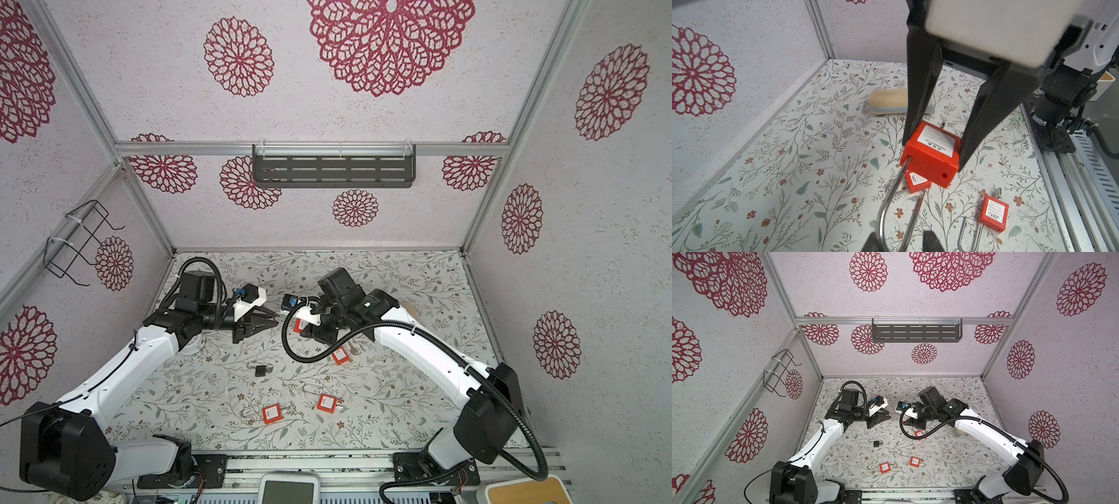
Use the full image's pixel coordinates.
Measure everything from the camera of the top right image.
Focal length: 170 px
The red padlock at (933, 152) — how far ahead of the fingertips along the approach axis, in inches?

1.6 in

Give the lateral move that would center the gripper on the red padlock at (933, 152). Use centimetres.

right 2.3 cm

